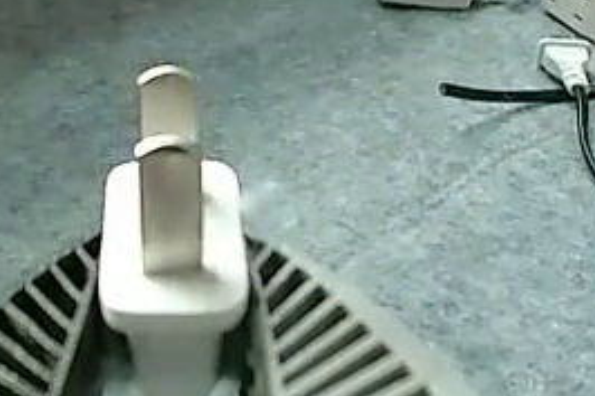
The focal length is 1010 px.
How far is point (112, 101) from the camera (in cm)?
44.7
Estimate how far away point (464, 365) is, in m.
0.304
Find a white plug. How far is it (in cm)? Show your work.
Location: (175, 285)
Edges: (99, 281), (247, 281)
Span in the image = 247 - 99 = 148 px
Actual span ~ 1.7 cm
Distance from the camera = focal length * actual span / span in the image = 1010 * 1.7 / 148 = 11.6 cm
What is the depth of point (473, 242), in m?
0.357
